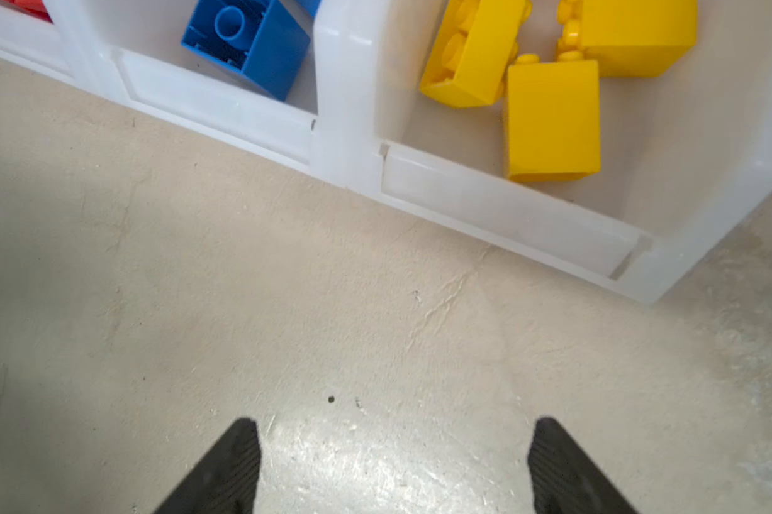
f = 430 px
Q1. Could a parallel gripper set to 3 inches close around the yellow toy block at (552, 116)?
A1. Yes.

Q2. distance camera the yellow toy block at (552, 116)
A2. 6.2 inches.

